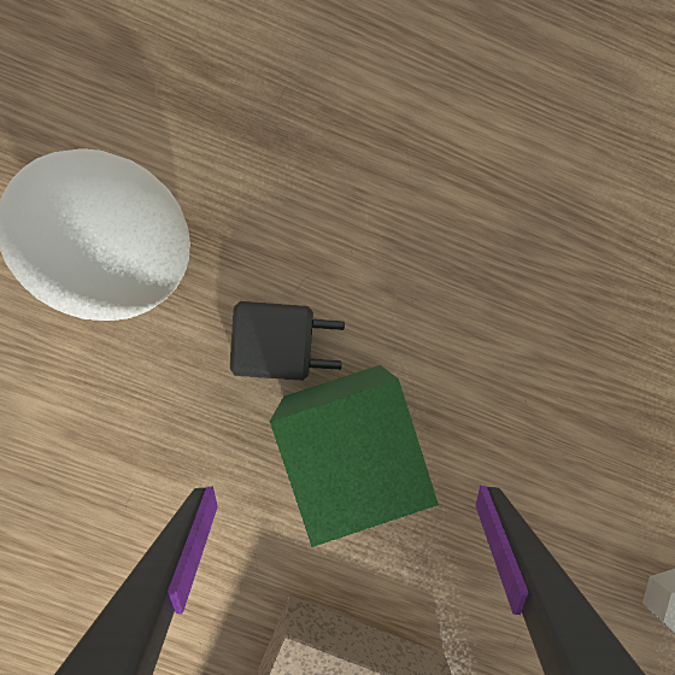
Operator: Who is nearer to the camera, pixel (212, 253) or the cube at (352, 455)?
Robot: The cube at (352, 455).
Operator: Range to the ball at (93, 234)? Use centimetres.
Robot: Approximately 13.4cm.
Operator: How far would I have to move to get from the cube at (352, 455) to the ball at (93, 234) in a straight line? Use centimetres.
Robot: Approximately 11.9cm.
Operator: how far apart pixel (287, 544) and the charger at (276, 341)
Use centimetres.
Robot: Approximately 10.7cm.
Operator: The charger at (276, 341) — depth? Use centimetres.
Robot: Approximately 18.0cm.
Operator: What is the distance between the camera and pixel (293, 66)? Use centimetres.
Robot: Approximately 19.6cm.
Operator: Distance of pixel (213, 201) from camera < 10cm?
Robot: Nope.
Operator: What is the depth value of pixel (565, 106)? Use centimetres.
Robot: Approximately 20.1cm.
